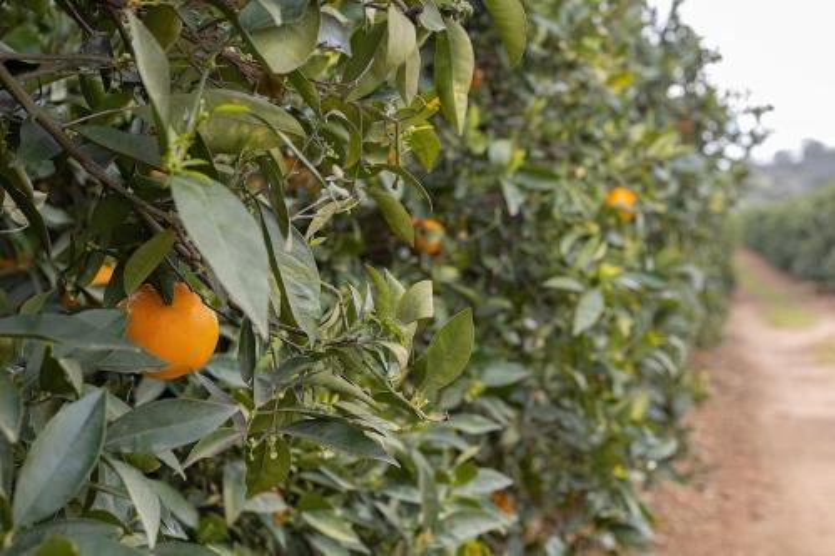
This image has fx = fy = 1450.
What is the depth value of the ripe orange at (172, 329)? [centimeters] 106.5 cm.
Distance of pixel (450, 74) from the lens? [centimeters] 112.7 cm.
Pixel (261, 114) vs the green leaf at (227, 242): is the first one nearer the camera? Nope.
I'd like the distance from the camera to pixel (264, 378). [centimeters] 117.3 cm.
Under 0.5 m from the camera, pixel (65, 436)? Nope.
